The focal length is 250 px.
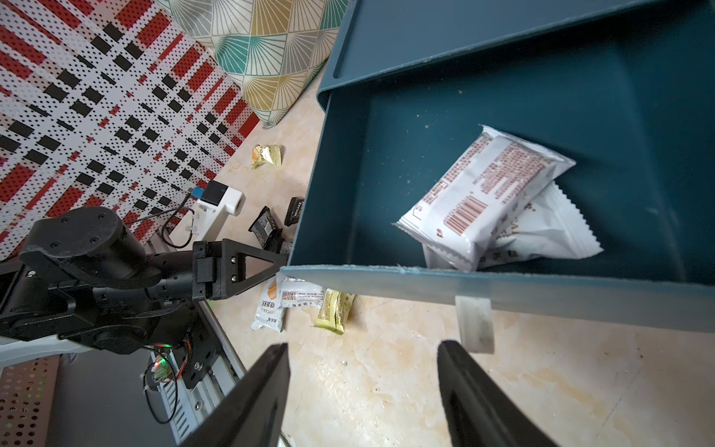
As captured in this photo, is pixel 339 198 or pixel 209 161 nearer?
pixel 339 198

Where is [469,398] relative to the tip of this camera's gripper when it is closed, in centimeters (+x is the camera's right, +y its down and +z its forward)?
(3.0, -0.4, -2.5)

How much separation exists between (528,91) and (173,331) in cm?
53.7

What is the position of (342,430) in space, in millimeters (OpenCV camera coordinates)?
(-19, 222, 283)

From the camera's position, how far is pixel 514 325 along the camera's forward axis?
0.845ft

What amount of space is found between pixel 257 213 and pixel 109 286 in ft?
0.86

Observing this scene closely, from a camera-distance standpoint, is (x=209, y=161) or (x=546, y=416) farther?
(x=209, y=161)

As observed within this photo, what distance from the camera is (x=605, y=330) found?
0.750 ft

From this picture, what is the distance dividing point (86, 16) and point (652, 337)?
34.38 inches

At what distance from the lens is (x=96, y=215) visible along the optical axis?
0.807 feet

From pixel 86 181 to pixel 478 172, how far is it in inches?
28.74

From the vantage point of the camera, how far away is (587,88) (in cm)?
16.1

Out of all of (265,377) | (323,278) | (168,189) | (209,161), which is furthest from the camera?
(209,161)

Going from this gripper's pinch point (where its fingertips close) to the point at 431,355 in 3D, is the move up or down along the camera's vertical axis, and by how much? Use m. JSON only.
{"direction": "down", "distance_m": 0.089}

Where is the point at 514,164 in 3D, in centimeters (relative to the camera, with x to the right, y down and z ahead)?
(8.4, -2.8, 13.4)

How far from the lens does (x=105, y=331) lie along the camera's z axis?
316mm

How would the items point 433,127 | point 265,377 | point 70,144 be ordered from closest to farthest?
point 265,377
point 433,127
point 70,144

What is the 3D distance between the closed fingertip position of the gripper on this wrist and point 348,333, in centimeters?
24.6

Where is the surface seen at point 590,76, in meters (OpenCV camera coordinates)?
(0.151, -0.087, 0.163)

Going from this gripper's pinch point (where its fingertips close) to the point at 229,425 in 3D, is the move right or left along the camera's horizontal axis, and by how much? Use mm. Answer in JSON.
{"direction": "left", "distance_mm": 31}

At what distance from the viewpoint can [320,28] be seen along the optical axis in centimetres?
54.0

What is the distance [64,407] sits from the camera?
0.49m

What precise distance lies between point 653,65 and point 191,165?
775mm

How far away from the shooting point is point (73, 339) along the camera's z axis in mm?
303

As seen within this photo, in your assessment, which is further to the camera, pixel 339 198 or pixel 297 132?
pixel 297 132

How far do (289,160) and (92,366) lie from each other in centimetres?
56.4

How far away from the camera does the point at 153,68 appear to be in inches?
20.58
